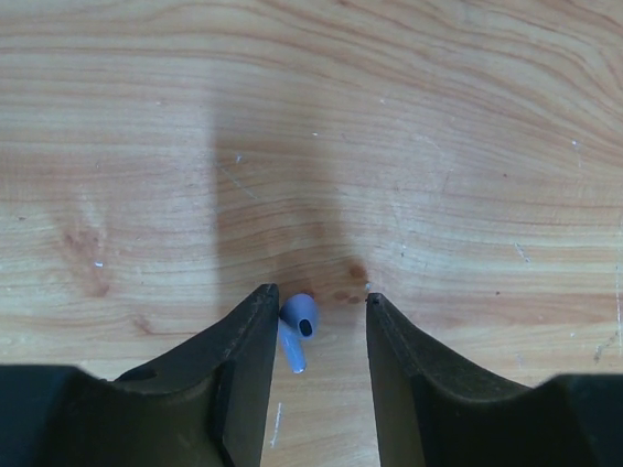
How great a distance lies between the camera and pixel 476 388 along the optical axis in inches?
2.66

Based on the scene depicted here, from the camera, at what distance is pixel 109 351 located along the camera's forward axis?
0.511ft

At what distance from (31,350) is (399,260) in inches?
5.33

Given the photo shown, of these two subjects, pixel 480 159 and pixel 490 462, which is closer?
pixel 490 462

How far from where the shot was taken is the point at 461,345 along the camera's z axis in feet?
0.544

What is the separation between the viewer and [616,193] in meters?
0.150

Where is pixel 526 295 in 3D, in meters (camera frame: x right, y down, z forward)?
(0.082, 0.024, 0.161)

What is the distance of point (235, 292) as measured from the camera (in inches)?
5.99

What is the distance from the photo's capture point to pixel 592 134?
0.143m

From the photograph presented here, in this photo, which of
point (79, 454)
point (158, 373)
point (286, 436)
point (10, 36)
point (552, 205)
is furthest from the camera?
point (286, 436)

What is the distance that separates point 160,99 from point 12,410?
114mm

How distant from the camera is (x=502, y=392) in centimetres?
6.6

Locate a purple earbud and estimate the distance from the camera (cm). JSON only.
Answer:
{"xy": [298, 328], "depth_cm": 14.9}

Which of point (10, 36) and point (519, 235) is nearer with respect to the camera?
point (10, 36)

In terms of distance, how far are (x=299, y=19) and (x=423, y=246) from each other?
8.4 centimetres

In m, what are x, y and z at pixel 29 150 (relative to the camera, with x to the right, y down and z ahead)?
(-0.086, -0.025, 0.132)

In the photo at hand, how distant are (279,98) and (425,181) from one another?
5.5 centimetres

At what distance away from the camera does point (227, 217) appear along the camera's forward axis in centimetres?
14.3
